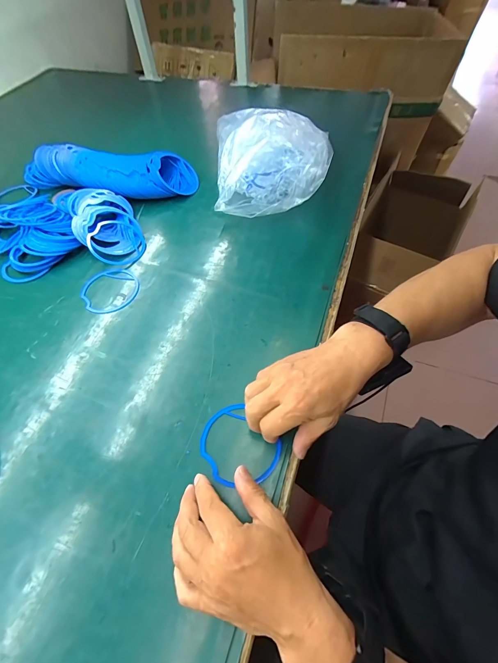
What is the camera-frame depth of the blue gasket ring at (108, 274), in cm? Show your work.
Opposite edges: (80, 291), (139, 291)
Real span across the view: about 9.6 cm
Span in pixels = 139 - 80 = 59 px
Focal length: about 300 px
Distance from the camera = focal length * real span / span in pixels = 300 * 9.6 / 59 = 48.8 cm
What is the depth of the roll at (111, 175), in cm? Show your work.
Opposite edges: (25, 168), (199, 181)
Real span across the view: about 36.8 cm
Span in pixels = sqrt((199 - 25)^2 + (181 - 168)^2) = 174 px
Distance from the camera = focal length * real span / span in pixels = 300 * 36.8 / 174 = 63.4 cm
